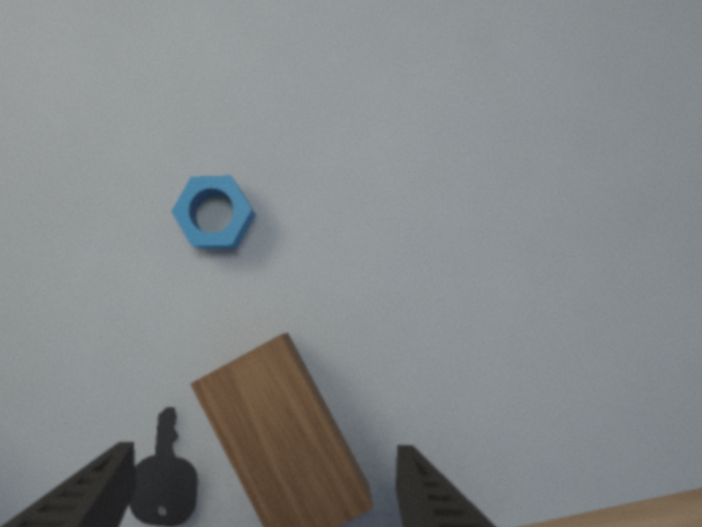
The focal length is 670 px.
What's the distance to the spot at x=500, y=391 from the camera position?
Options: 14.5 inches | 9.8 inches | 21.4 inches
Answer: 9.8 inches
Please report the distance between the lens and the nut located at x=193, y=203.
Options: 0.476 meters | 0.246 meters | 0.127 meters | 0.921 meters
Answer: 0.246 meters
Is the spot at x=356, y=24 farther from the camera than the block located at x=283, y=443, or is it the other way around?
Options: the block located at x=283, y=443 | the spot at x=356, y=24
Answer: the spot at x=356, y=24
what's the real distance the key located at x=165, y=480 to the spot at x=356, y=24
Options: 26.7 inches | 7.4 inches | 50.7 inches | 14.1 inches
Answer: 7.4 inches
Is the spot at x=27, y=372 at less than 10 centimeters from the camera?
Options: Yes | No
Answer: No
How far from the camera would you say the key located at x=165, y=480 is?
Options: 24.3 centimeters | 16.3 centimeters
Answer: 24.3 centimeters
